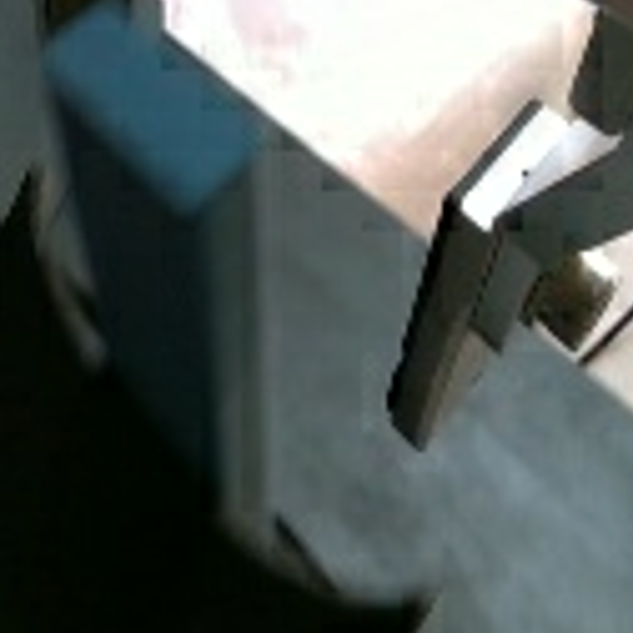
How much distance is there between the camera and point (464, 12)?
66.1 centimetres

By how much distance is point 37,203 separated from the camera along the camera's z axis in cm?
18.4

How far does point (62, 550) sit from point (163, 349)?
0.163 feet

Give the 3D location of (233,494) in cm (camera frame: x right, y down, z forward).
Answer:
(-1.7, 2.7, 15.5)

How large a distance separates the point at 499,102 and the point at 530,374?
0.22m

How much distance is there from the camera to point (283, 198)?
0.53m

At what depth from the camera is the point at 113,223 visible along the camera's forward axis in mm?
131

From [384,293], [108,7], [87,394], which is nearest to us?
[108,7]

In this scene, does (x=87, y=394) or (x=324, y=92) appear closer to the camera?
(x=87, y=394)

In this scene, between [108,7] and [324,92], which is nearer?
[108,7]

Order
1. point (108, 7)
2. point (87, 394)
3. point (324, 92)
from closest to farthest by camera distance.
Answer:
point (108, 7)
point (87, 394)
point (324, 92)

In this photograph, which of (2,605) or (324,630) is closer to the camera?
(324,630)

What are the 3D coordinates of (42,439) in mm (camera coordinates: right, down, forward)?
(-62, 21, 172)

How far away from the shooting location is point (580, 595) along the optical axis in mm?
393

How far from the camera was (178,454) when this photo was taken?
15.8 centimetres

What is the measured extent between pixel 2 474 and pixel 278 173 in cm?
38.8

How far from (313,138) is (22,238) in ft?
1.69

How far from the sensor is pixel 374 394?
0.45m

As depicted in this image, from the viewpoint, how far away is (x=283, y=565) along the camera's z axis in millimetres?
147

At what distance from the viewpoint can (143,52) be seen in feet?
0.41

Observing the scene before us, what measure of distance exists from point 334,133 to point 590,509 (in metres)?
0.34

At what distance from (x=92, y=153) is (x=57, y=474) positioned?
6.8 cm

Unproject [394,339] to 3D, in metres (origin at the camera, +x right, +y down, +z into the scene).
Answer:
(0.044, 0.010, 0.473)
